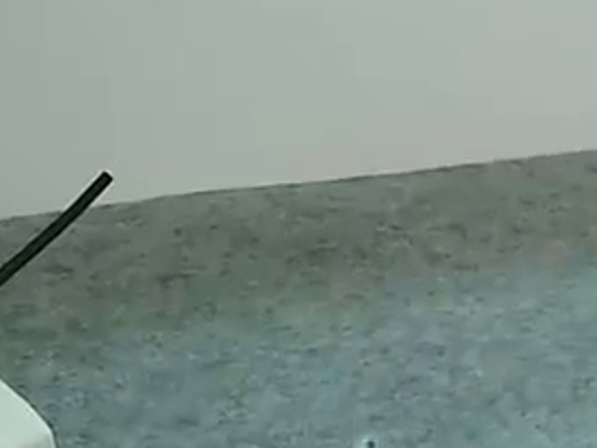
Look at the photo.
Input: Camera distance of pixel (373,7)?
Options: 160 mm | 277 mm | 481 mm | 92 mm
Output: 481 mm
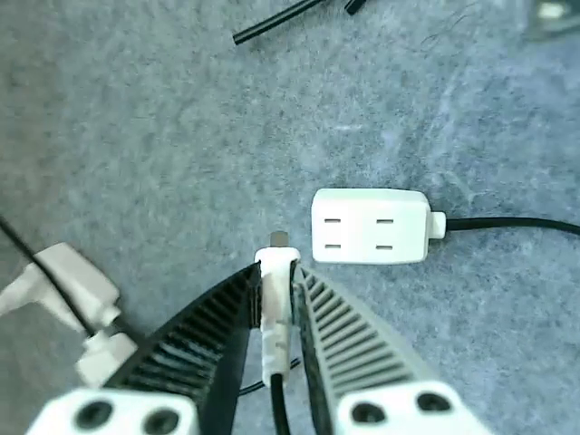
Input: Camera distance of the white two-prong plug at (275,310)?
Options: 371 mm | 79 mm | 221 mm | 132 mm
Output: 132 mm
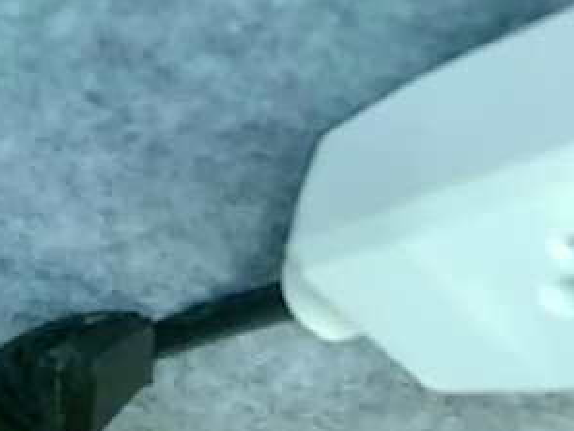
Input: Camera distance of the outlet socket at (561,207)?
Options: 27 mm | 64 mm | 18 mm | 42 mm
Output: 64 mm
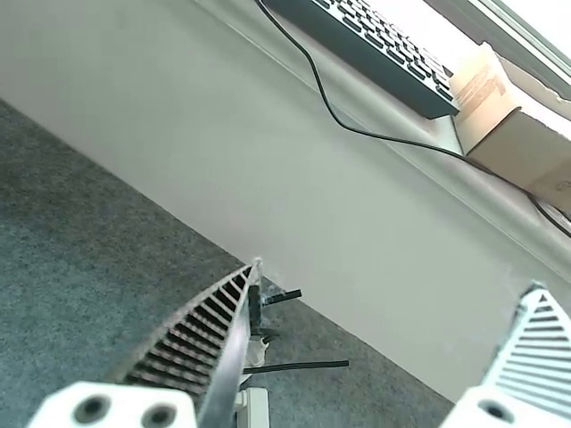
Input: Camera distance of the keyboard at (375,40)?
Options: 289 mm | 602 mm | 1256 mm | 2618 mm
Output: 289 mm
